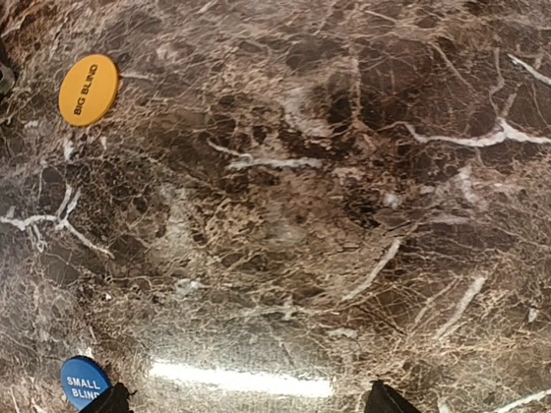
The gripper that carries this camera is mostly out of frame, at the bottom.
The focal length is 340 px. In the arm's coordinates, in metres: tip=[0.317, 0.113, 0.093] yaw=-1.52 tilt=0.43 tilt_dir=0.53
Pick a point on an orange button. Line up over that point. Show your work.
Orange button: at (90, 88)
Where the gripper would land: (282, 324)
Error right in the picture: about -0.121 m
Error up in the picture: about 0.142 m
Picture right, in the arm's axes = (cos(yaw), sin(yaw)) = (cos(-1.52), sin(-1.52)) = (0.051, -0.999)
Picture up, in the arm's axes = (-sin(yaw), cos(yaw)) = (0.999, 0.051)
Move = error right * picture right + error up * picture up = -0.121 * (0.051, -0.999) + 0.142 * (0.999, 0.051) = (0.136, 0.128) m
Goal = tip + move = (0.317, 0.113) + (0.136, 0.128) = (0.453, 0.241) m
Distance to move = sqrt(0.136^2 + 0.128^2) = 0.187 m
Lined up to begin with (within 0.02 m)? 0.187 >= 0.02, so no
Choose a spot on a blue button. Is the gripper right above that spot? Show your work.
Blue button: at (85, 381)
Where the gripper would land: (282, 324)
Error right in the picture: about -0.137 m
Error up in the picture: about -0.056 m
Picture right, in the arm's axes = (cos(yaw), sin(yaw)) = (cos(-1.52), sin(-1.52)) = (0.051, -0.999)
Picture up, in the arm's axes = (-sin(yaw), cos(yaw)) = (0.999, 0.051)
Move = error right * picture right + error up * picture up = -0.137 * (0.051, -0.999) + (-0.056) * (0.999, 0.051) = (-0.063, 0.134) m
Goal = tip + move = (0.317, 0.113) + (-0.063, 0.134) = (0.254, 0.247) m
Distance to move = sqrt((-0.063)^2 + 0.134^2) = 0.148 m
Lined up (within 0.02 m)? 0.148 >= 0.02, so no
